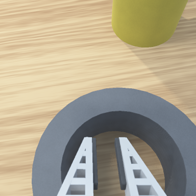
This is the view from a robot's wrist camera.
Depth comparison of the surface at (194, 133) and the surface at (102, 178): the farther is the surface at (102, 178).
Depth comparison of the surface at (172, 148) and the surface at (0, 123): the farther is the surface at (0, 123).
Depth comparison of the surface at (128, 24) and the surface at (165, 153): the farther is the surface at (128, 24).
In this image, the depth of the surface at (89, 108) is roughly 0.15 metres.
